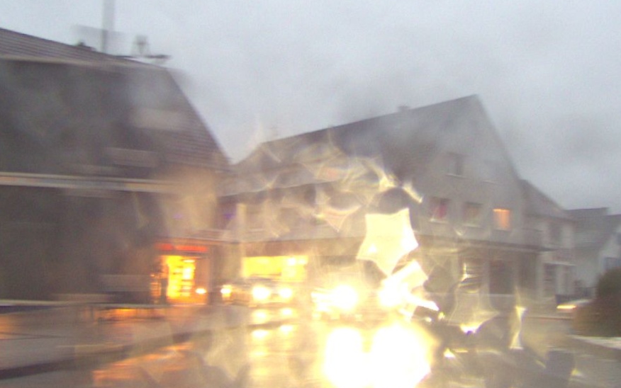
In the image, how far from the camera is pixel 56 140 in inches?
108

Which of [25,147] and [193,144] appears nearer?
[25,147]

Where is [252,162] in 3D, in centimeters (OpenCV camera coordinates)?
(-435, -219, 5158)

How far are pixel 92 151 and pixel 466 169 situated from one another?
138 feet

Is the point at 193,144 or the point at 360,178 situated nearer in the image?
the point at 193,144

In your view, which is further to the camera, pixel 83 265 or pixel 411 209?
pixel 411 209

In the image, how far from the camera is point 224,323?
17.9 m

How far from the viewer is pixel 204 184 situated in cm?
3203

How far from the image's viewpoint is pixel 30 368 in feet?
30.0

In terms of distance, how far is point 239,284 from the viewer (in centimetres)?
3485

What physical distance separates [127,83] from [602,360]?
30.6 ft

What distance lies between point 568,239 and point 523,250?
5.63 m

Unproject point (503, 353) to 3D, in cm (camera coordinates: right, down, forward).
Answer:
(306, 244, 1101)

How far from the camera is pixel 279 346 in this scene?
11.9m

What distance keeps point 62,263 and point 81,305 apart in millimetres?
182

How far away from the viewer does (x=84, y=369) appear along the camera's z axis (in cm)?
906

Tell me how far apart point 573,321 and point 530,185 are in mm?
39063

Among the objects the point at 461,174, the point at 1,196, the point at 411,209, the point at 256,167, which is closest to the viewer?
the point at 1,196

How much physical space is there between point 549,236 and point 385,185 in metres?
15.7

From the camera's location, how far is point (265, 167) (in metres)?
51.0

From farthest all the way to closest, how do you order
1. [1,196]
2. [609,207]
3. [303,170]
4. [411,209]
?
[609,207] > [303,170] > [411,209] > [1,196]

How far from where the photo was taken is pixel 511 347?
38.0ft

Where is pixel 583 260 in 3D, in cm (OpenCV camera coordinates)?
(2301, 544, 5955)
